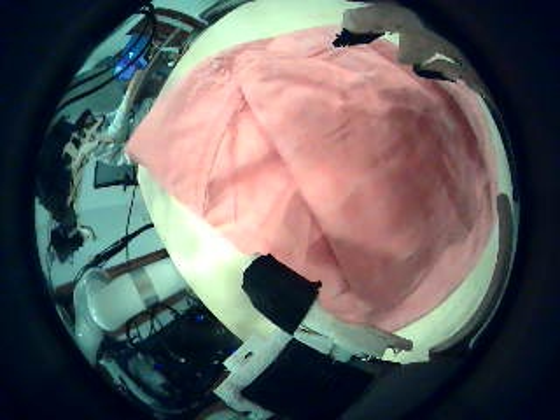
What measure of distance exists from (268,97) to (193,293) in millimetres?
482

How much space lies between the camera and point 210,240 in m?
0.17

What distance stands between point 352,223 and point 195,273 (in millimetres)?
272

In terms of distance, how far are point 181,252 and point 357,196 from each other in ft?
0.98

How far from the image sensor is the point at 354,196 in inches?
2.57

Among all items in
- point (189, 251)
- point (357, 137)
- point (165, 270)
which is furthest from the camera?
point (165, 270)

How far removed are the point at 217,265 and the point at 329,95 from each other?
0.22 metres

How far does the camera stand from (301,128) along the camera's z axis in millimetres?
70

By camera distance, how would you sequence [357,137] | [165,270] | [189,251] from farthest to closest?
[165,270] > [189,251] > [357,137]

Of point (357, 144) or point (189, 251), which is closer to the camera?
point (357, 144)

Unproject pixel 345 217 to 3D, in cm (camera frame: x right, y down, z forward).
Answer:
(3.9, 0.6, 6.8)

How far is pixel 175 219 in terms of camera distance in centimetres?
21.0

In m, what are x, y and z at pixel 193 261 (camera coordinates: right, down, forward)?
(-0.149, 0.100, 0.205)

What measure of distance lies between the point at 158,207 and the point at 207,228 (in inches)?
7.87

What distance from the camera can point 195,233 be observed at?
7.31 inches

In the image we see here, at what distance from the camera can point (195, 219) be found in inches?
7.07

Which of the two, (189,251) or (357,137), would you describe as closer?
(357,137)

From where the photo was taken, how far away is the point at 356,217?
0.07 meters

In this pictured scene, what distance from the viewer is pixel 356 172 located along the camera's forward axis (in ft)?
0.20

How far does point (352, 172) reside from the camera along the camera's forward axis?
64mm

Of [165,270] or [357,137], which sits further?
[165,270]

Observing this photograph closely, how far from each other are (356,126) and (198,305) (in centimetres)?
55.8

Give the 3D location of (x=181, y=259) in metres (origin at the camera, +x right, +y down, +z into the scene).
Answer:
(-0.199, 0.113, 0.229)
